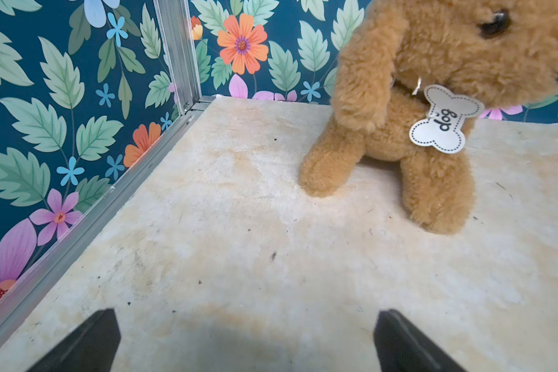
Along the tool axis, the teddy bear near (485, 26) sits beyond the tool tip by 11 cm.
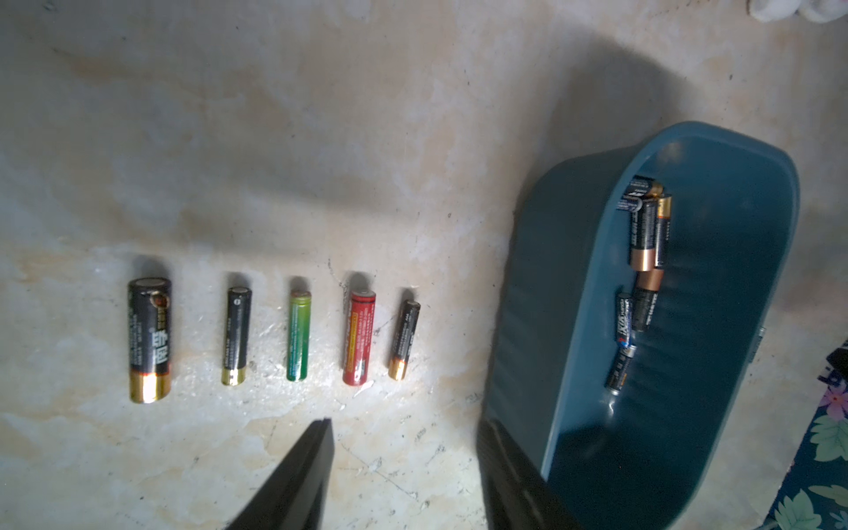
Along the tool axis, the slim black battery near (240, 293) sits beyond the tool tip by 5 cm.
